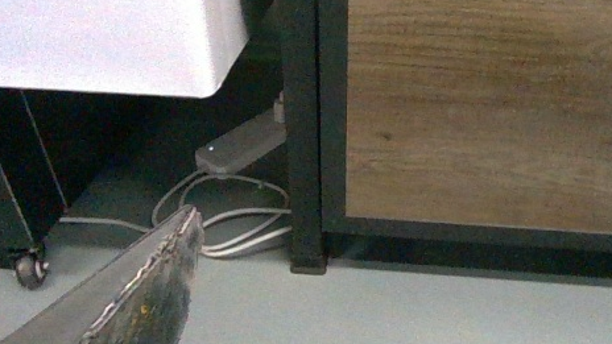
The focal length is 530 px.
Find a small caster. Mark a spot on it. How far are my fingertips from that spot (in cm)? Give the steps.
Where the fingertips would meet: at (409, 227), depth ≈ 10.2 cm
Small caster: at (30, 269), depth ≈ 72.6 cm
Forward = object depth - fingertip depth = 72.6 - 10.2 = 62.4 cm
Right of the fingertips ≈ -47.2 cm
Down from the fingertips ≈ 19.2 cm
Straight-line distance = sqrt(forward^2 + right^2 + down^2) = sqrt(62.4^2 + (-47.2)^2 + 19.2^2) = 80.6 cm
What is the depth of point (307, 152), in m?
0.617
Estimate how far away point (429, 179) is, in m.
0.617
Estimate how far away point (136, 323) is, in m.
0.077
